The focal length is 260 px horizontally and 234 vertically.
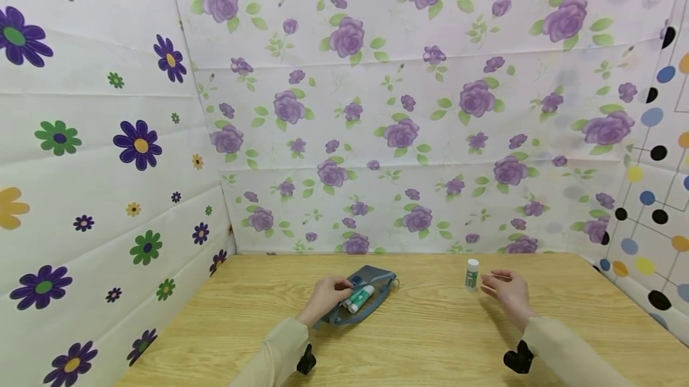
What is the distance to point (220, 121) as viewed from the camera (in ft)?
2.197

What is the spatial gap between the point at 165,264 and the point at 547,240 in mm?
939

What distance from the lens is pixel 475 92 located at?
0.614 m

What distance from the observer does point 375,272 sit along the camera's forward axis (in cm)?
67.6

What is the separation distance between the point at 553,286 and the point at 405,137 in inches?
20.32

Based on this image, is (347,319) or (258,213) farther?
(258,213)

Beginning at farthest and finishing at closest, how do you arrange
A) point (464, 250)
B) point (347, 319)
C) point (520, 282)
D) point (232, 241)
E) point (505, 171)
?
1. point (232, 241)
2. point (464, 250)
3. point (505, 171)
4. point (347, 319)
5. point (520, 282)

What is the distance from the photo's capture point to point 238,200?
0.756 meters

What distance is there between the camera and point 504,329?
51.3 cm

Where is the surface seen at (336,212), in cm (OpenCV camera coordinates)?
(-2.8, 5.8, 75.3)

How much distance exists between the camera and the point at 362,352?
49.4cm

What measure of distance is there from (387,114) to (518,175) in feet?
1.239

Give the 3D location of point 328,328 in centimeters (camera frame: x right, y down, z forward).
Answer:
(-3.7, 31.0, 55.1)

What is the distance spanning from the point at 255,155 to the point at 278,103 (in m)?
0.163

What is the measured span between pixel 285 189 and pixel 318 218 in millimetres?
133

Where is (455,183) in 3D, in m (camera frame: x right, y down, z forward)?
(0.286, -0.033, 0.695)

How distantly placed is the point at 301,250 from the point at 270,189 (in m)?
0.228

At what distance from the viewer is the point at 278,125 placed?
68.1cm

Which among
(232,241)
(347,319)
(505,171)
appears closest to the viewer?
(347,319)

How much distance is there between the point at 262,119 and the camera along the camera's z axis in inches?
26.56

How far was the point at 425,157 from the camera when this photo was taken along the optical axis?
26.83 inches
